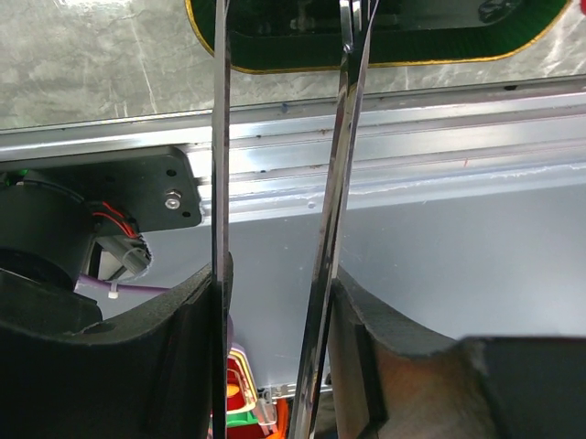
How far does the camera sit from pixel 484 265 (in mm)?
383

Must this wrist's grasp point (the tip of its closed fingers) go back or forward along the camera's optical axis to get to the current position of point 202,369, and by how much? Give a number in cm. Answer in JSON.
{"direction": "back", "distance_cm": 4.7}

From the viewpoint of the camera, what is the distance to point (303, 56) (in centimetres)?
18.3

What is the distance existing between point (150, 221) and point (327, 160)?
5.47 inches

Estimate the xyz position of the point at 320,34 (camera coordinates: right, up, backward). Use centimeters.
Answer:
(1.5, 9.9, -18.8)

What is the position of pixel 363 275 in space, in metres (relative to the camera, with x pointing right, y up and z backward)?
(0.073, -0.055, -0.368)

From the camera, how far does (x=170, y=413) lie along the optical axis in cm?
7.7

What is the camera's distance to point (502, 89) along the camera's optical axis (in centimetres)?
22.9

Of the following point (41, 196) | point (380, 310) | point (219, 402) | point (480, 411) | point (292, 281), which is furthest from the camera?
point (292, 281)

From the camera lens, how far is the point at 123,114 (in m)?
0.213

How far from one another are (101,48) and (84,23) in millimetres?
12

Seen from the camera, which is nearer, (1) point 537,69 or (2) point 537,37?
(2) point 537,37

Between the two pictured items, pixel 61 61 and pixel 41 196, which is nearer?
pixel 61 61

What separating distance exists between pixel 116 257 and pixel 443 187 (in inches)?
10.89

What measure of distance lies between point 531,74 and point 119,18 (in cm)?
24.1

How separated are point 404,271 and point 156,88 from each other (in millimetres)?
287

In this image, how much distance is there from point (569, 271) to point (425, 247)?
8.40 inches

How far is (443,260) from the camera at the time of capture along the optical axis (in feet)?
1.200

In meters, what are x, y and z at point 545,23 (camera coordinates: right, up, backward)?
(0.127, 0.100, -0.178)

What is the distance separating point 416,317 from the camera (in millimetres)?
455

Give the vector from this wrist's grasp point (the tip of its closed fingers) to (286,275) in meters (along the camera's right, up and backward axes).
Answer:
(0.000, -0.035, -0.203)

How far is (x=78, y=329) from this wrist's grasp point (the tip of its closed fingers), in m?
0.110

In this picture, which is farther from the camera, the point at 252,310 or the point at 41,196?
the point at 252,310

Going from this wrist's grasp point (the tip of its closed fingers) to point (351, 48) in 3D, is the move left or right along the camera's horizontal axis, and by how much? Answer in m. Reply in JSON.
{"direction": "right", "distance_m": 0.024}

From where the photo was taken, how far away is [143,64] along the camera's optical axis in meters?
0.192

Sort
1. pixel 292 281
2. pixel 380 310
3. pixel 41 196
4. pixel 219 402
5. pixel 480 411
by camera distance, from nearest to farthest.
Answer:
pixel 480 411 → pixel 380 310 → pixel 219 402 → pixel 41 196 → pixel 292 281

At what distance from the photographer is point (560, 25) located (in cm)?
20.2
